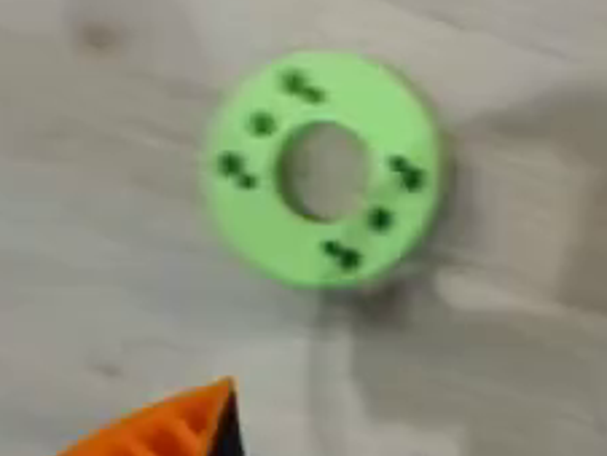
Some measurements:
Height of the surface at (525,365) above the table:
0 millimeters
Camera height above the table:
392 millimeters
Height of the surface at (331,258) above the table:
20 millimeters
